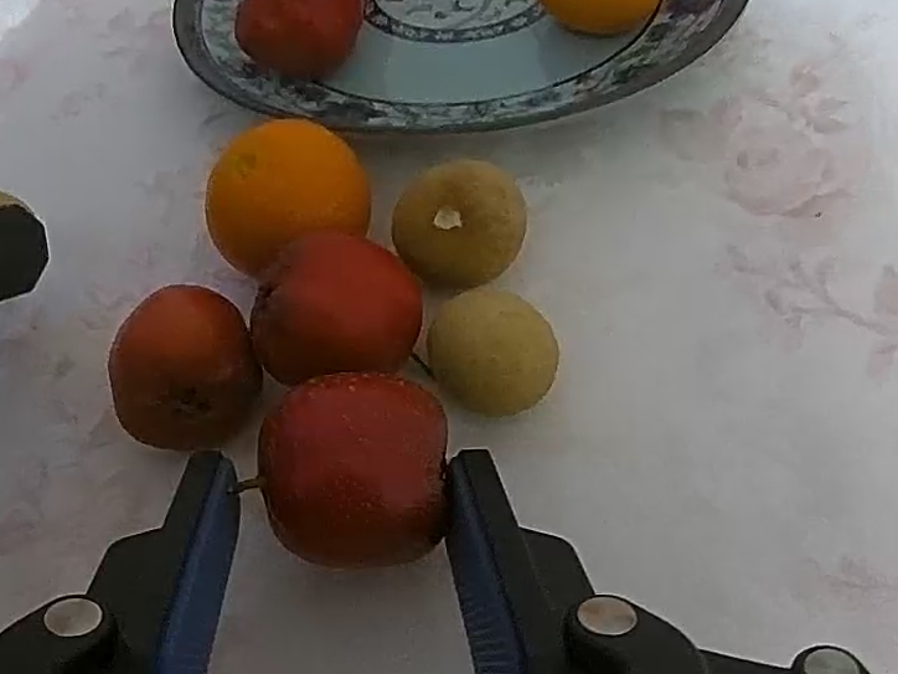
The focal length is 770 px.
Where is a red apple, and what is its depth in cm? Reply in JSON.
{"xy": [354, 468], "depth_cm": 11.0}
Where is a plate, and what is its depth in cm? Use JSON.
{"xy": [717, 3], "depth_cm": 17.7}
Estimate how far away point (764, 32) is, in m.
0.186
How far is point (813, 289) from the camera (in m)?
0.140
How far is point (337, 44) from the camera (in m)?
0.191
